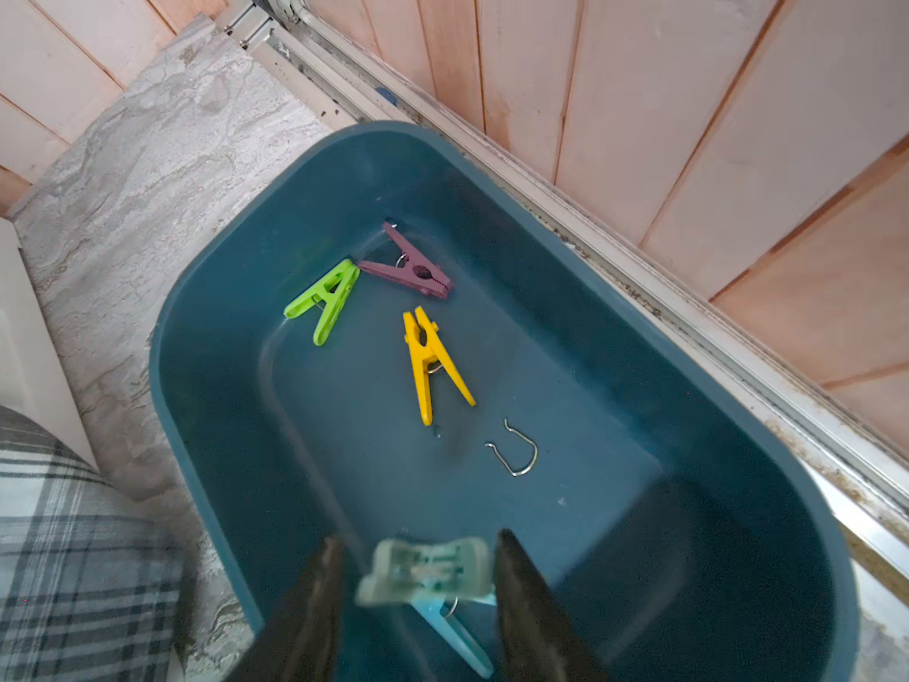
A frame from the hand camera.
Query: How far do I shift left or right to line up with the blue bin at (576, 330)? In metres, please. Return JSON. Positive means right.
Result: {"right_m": 0.066}
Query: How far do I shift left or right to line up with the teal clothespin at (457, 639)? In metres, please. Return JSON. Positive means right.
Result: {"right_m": 0.015}
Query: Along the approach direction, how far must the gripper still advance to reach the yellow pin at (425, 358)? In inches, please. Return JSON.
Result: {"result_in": 4.3}
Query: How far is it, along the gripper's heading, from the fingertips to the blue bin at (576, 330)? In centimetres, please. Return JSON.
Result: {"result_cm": 8.5}
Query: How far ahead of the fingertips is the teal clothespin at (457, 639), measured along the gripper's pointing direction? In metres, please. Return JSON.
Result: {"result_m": 0.034}
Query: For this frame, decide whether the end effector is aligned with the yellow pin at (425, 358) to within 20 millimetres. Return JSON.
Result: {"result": true}
